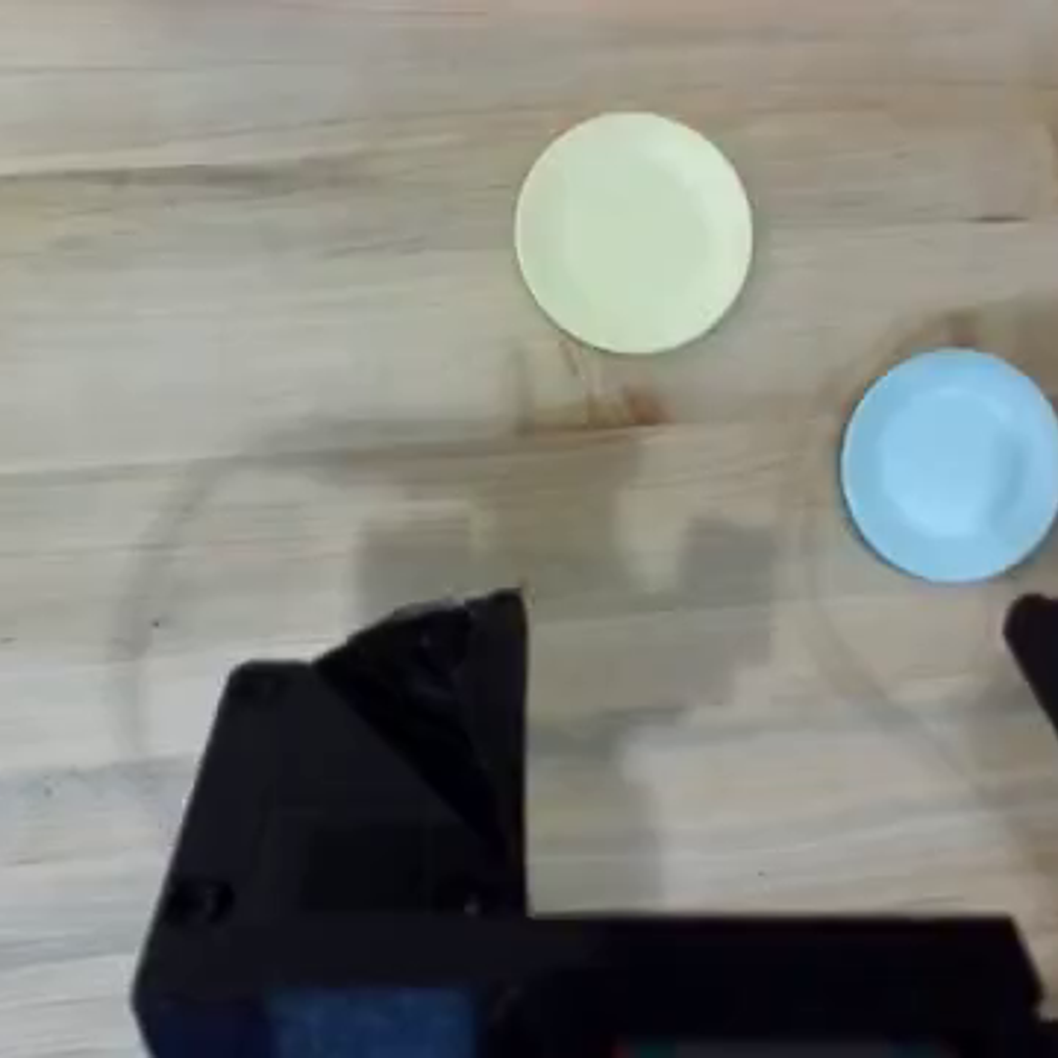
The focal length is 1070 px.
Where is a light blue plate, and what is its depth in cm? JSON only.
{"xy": [956, 459], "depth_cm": 53.1}
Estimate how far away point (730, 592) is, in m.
0.527
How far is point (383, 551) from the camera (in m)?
0.512
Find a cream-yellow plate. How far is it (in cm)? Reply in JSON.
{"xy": [636, 207], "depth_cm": 51.4}
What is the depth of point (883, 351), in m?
0.532
